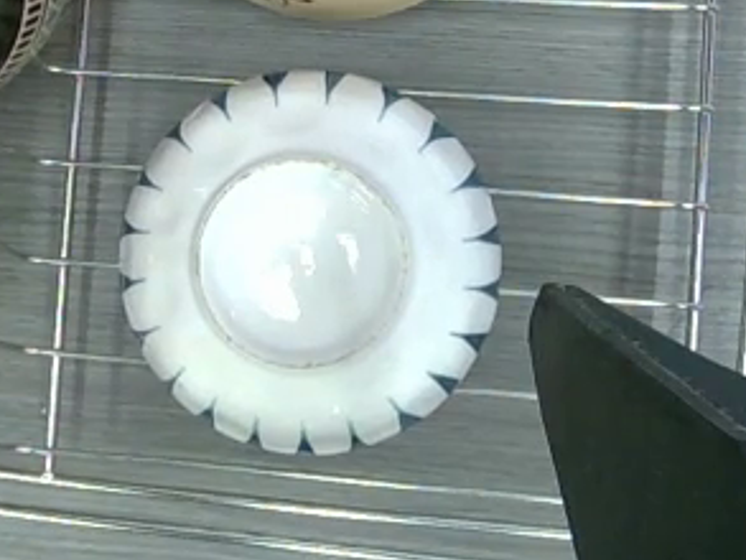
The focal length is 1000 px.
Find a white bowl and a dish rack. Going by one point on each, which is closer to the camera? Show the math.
White bowl: at (309, 255), depth ≈ 25.2 cm
Dish rack: at (625, 67), depth ≈ 32.2 cm
Depths: 25.2 < 32.2
Closer to the camera: white bowl
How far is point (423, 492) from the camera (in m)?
0.33
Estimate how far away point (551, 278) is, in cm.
32.2
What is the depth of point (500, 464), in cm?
32.2
